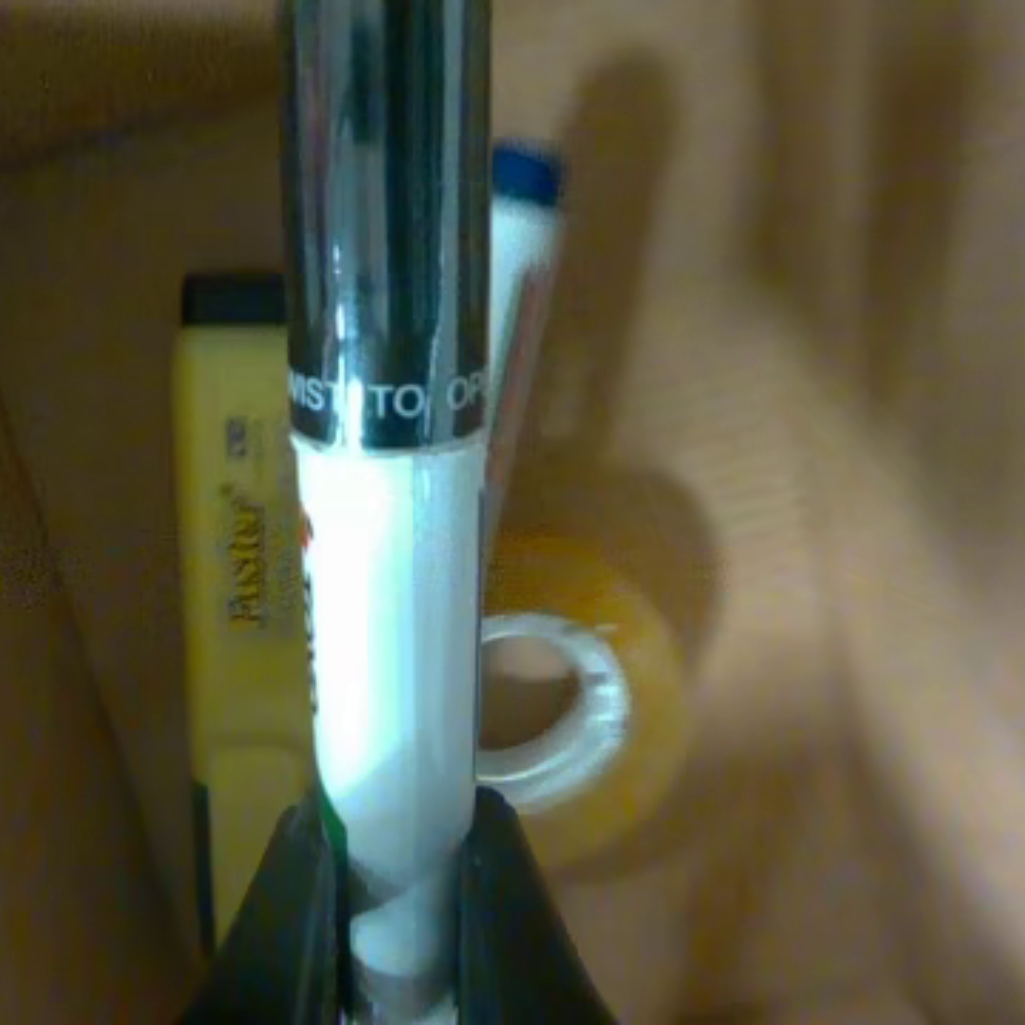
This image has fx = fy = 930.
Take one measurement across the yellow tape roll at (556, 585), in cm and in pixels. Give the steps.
Real span ≈ 5.9 cm
Opposite edges: (579, 859), (590, 549)
Span in pixels = √((590 − 579)² + (859 − 549)²) = 310 px
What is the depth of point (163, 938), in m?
0.17
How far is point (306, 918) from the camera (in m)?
0.07
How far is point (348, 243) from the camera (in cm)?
6.1
